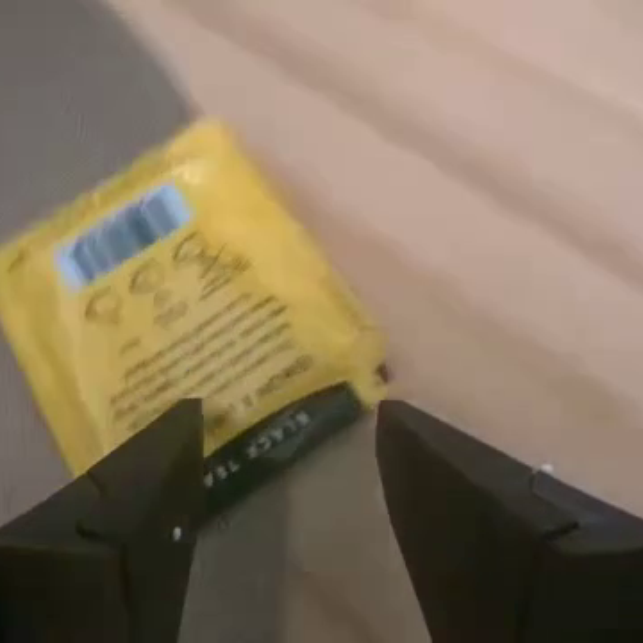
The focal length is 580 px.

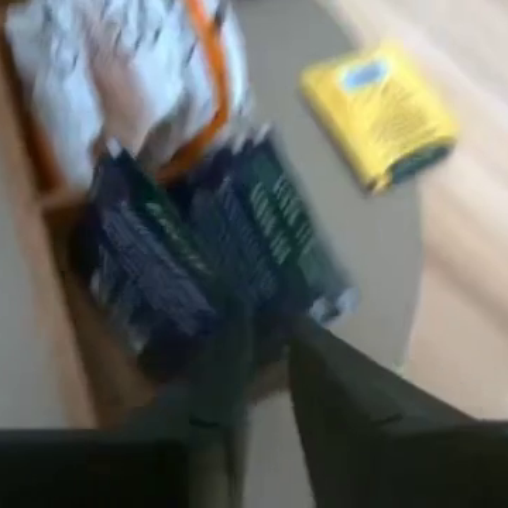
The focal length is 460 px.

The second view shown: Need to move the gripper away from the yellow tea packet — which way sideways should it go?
left
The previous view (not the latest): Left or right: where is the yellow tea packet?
left
